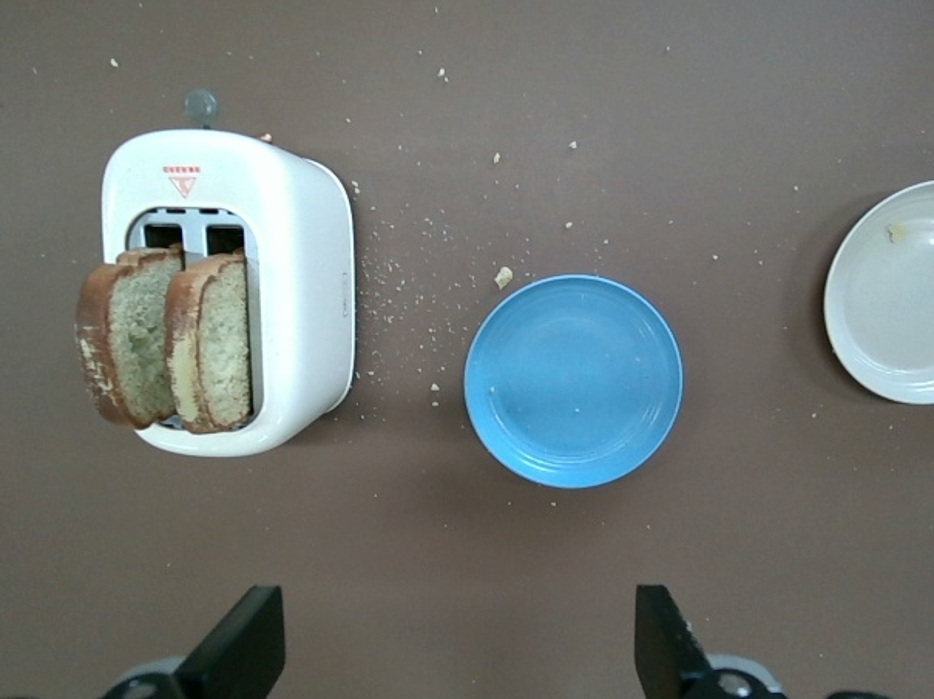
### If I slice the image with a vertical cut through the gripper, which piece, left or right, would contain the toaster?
Left

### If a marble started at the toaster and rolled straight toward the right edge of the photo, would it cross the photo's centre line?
Yes

